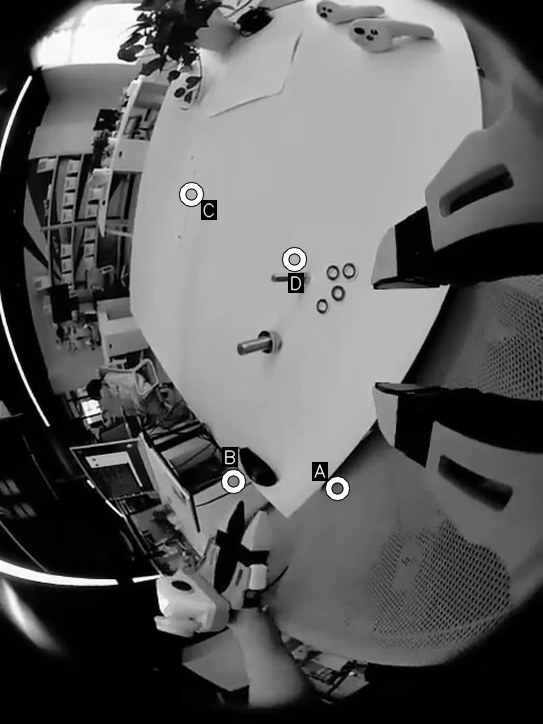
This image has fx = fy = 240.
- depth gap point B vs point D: 1655 mm
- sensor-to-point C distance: 473 mm
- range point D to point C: 371 mm
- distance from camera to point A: 352 mm
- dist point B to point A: 1968 mm
